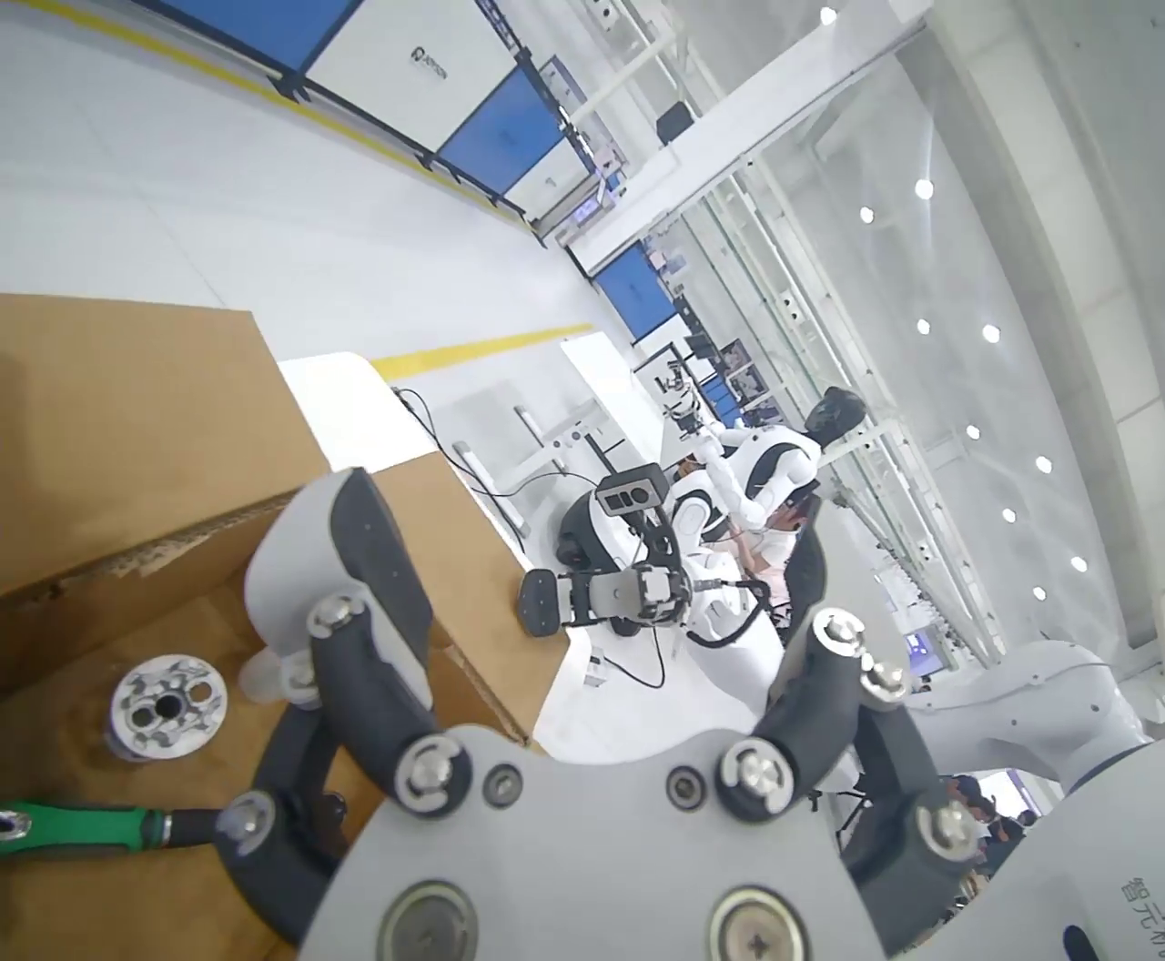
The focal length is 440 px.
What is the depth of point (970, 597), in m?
5.821
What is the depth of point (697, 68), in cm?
500.4
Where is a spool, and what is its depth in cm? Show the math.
Pixel: (167, 705)
Edge pixels: (160, 656), (171, 758)
Size in the image = √((171 - 160)² + (758 - 656)²) = 103 px
Real size ≈ 5.7 cm
Distance from the camera = focal length × real size / size in the image = 440 × 5.7 / 103 = 24.3 cm
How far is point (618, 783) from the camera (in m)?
0.057
